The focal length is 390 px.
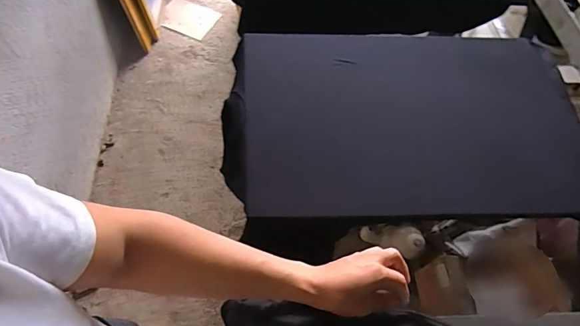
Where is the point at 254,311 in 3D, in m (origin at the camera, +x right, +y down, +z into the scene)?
(-0.050, 0.197, 0.519)

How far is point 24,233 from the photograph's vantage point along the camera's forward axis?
0.245 metres

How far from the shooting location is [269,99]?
71.4cm

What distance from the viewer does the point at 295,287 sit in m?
0.449

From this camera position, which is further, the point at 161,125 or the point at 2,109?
the point at 161,125

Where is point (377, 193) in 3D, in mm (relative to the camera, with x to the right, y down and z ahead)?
(134, 46, 615)

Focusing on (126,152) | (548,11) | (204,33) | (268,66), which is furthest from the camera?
(204,33)

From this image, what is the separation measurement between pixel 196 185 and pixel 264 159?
97.5 cm

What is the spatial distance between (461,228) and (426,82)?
650mm

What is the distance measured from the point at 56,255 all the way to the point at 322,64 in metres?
0.609

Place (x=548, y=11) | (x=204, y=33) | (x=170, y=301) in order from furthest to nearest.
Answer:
(x=204, y=33), (x=170, y=301), (x=548, y=11)

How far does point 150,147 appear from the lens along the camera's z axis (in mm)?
1632

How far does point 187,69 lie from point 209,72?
0.112m

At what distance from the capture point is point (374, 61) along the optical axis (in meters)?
0.784

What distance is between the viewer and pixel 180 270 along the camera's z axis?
413 mm

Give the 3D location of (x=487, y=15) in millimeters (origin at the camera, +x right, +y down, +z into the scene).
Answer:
(511, -387, 1044)

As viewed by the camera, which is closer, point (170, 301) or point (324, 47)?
point (324, 47)

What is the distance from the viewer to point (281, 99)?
0.719m

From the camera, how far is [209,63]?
6.265 ft

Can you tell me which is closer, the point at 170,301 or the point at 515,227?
the point at 515,227

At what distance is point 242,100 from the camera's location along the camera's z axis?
70.0 cm

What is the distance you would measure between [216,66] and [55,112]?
919 mm

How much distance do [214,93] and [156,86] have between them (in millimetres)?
280
